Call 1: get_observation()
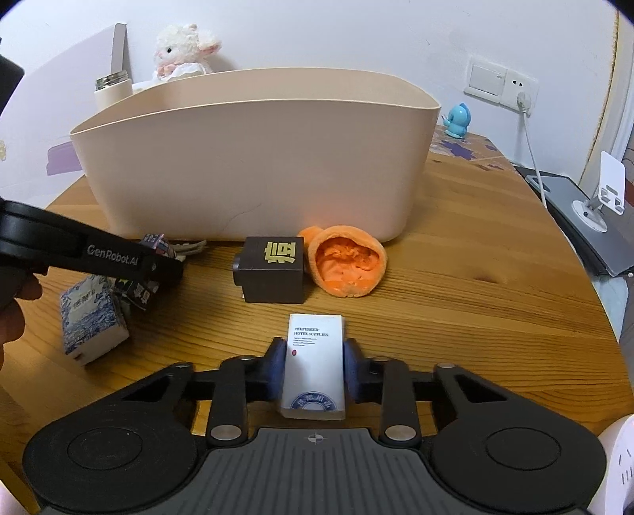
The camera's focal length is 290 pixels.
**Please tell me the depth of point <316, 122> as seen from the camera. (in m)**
0.151 m

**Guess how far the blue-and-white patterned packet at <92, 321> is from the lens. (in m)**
0.152 m

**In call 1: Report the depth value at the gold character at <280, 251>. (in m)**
0.186 m

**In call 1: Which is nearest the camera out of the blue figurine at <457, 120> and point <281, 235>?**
Point <281, 235>

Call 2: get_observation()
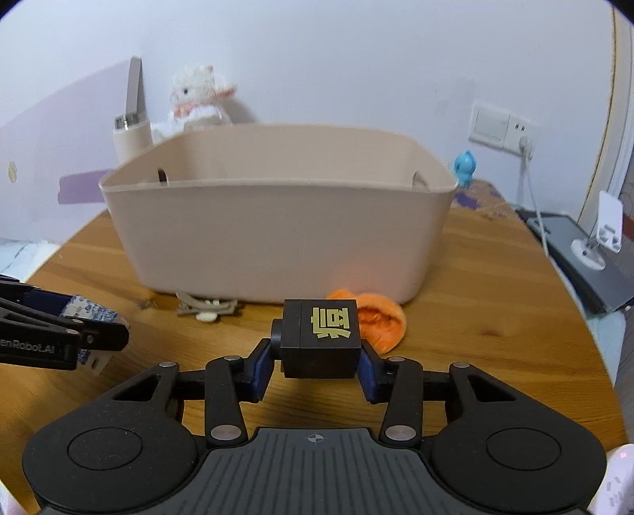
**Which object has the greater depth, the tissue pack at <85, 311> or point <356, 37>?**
Point <356, 37>

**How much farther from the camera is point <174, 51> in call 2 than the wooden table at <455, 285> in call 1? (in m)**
0.276 m

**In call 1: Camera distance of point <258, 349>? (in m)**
0.173 m

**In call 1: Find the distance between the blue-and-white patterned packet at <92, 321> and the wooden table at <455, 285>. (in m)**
0.262 m

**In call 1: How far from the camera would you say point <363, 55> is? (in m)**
0.462 m

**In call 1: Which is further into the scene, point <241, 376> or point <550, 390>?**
Point <550, 390>

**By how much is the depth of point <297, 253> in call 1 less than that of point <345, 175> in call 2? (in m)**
0.177 m

